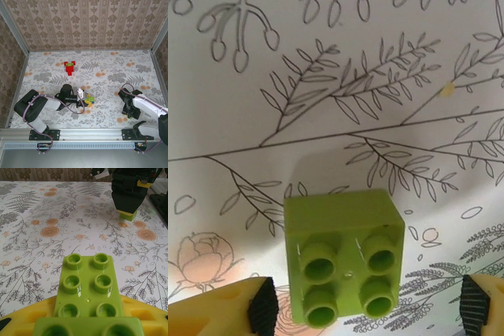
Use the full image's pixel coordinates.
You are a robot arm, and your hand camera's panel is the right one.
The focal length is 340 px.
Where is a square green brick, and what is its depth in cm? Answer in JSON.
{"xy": [344, 258], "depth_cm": 8.9}
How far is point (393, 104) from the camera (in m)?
0.10
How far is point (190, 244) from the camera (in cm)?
9.9
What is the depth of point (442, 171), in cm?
11.0
